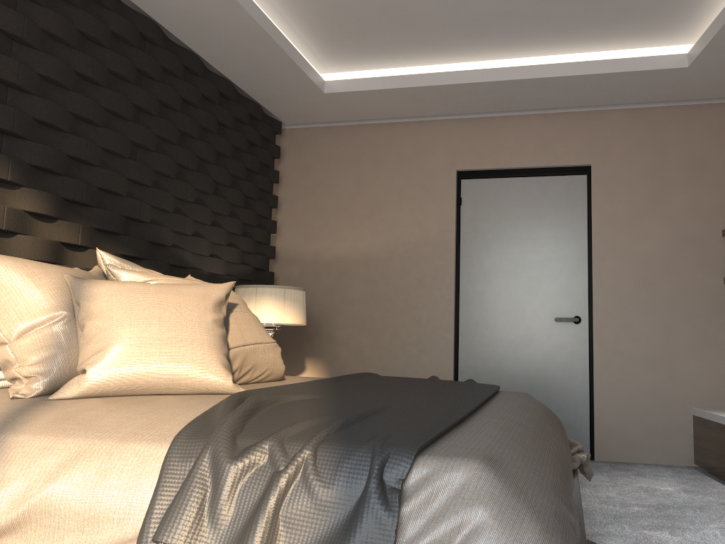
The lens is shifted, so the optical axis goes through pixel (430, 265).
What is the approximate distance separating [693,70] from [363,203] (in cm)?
250

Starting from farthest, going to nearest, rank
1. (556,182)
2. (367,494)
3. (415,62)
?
(556,182), (415,62), (367,494)

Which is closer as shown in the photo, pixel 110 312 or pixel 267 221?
pixel 110 312

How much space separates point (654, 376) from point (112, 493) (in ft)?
12.1

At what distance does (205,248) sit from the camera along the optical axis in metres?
3.87

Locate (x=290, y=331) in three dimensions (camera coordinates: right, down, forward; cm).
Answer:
(-110, 51, 489)

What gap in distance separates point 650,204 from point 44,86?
3.67 metres

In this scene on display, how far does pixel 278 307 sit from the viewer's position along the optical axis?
371cm

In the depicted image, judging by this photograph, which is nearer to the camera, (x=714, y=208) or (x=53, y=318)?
(x=53, y=318)

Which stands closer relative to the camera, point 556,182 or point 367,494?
point 367,494

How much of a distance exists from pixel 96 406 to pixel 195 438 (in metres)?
0.47

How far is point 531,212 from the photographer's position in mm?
4642

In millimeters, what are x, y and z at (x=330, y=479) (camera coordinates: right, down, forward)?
(-198, 421, 1231)

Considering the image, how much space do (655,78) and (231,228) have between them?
9.71ft

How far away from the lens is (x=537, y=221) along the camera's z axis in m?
4.62

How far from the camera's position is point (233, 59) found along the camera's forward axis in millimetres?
3868

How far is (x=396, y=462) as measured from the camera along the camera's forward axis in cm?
123

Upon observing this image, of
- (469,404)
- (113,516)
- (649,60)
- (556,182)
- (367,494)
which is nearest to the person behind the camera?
(367,494)

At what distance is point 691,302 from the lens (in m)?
4.27

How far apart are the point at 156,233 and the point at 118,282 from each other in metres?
1.56

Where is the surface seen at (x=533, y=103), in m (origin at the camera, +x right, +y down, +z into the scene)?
(0.74, -1.17, 4.46)

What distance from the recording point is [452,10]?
11.8ft

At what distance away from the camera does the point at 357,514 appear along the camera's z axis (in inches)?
46.4
